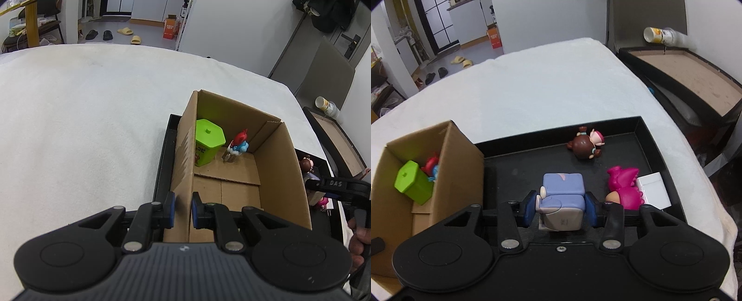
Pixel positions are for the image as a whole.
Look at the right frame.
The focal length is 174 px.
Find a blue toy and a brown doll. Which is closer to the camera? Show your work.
Blue toy: at (563, 191), depth ≈ 12.8 cm
Brown doll: at (585, 145), depth ≈ 21.0 cm
Compare the depths: 12.8 < 21.0
Answer: blue toy
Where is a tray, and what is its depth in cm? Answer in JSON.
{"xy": [523, 171], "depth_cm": 22.7}
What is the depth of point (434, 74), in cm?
154.6
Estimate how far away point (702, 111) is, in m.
0.261
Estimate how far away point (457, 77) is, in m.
0.437
